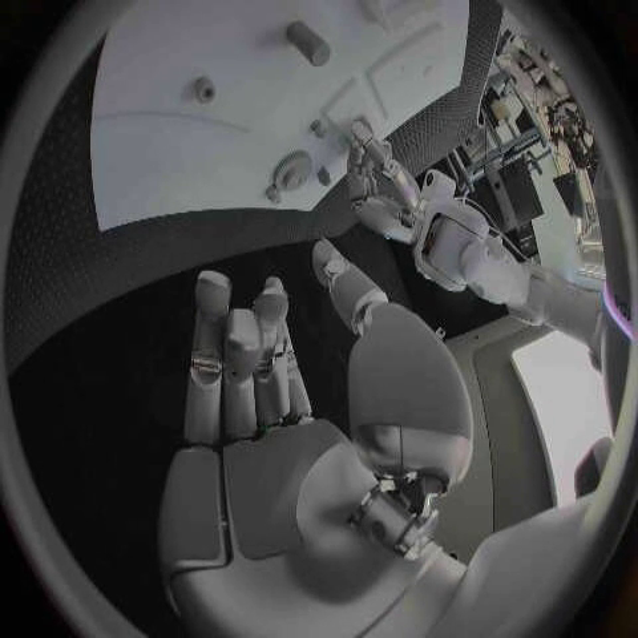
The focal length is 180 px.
- Let me know the depth of pixel x=314, y=158. Tell me briefly.
- The z-distance from the camera to pixel x=314, y=158 is 23.5 centimetres.
- In this image, which is closer: pixel x=359, y=152 or pixel x=344, y=185? Tell me briefly.
- The nearer to the camera, of pixel x=359, y=152 and pixel x=344, y=185, is pixel x=359, y=152.
- Going by depth from the camera, is pixel x=247, y=152 the nearer one relative to pixel x=343, y=190? Answer yes or no.
- Yes
- Does pixel x=279, y=223 appear closer to the camera than pixel x=234, y=154 in this picture? Answer yes or no.
- No
